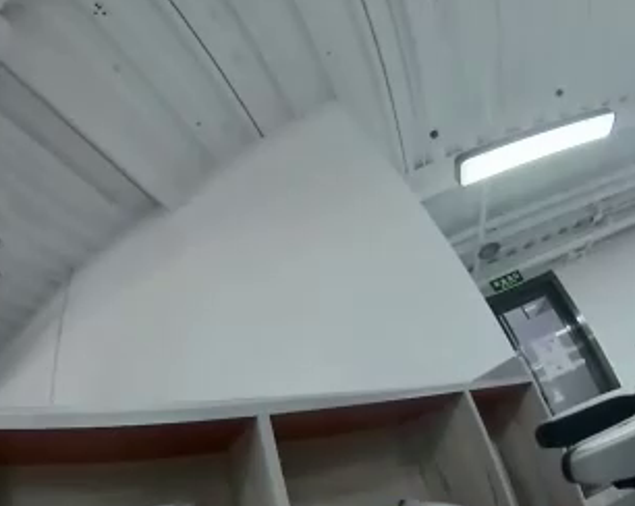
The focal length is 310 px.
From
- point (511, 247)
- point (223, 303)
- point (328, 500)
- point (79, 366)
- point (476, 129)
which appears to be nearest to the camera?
point (328, 500)

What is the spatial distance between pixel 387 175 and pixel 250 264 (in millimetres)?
598

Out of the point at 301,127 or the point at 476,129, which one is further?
the point at 476,129

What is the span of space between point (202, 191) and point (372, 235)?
999mm

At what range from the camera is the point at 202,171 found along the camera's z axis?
5.762ft

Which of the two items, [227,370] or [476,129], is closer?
[227,370]

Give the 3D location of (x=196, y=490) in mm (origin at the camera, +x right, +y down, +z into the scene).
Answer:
(-134, 254, 259)

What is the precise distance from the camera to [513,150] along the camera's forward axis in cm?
164.7

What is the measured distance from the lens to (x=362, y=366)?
764mm

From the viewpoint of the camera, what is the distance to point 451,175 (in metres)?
2.091

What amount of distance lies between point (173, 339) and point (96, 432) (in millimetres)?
988

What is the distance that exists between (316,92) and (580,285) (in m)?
3.371

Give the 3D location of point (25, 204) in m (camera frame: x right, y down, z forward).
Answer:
(-1.632, -0.405, 1.445)

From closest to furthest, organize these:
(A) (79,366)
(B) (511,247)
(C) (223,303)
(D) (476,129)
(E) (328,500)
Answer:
(E) (328,500), (C) (223,303), (A) (79,366), (D) (476,129), (B) (511,247)

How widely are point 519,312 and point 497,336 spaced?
310.3cm

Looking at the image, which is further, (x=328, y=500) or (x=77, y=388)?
(x=77, y=388)

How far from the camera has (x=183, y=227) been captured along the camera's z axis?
58.66 inches

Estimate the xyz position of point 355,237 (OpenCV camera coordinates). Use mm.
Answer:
(124, -52, 1050)

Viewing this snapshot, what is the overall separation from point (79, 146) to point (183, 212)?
669mm

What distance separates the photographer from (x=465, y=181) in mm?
1736

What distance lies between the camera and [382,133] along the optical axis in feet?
6.344

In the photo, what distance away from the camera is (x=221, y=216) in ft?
4.630

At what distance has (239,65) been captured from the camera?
1.466 metres
